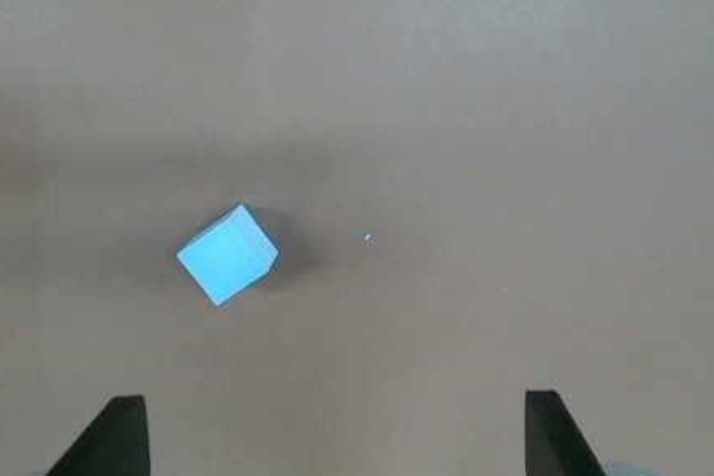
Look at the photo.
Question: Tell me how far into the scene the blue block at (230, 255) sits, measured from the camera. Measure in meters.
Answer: That's 0.575 m.

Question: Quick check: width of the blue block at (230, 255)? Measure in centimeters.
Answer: Something like 7.4 cm.

